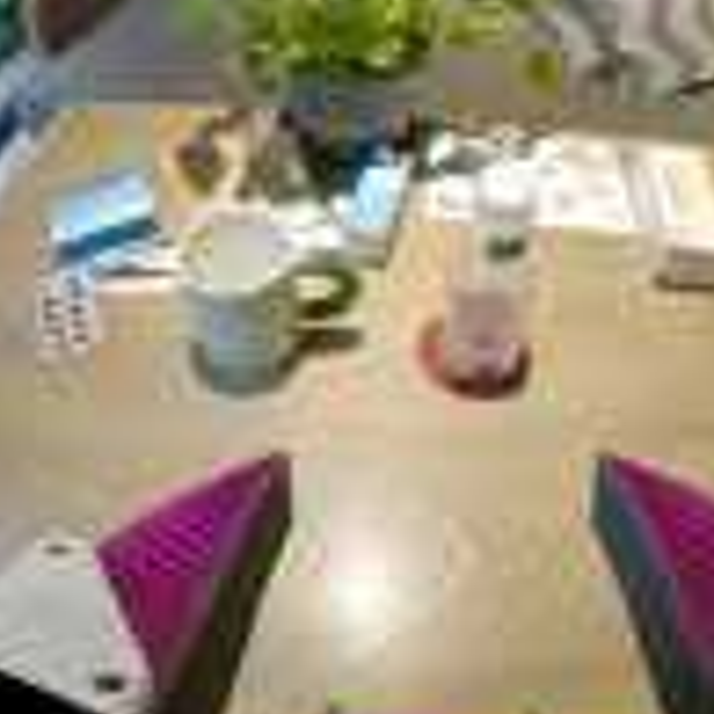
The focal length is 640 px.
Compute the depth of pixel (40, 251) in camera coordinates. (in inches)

21.9 in from the camera.

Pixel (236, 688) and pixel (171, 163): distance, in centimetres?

Around 44.5 cm.

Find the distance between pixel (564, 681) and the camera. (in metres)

Maybe 0.338 m.

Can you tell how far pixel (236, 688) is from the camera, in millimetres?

Roughly 342 mm from the viewpoint.

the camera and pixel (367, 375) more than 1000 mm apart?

no

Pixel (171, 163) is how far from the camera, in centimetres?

55.9 cm or so.

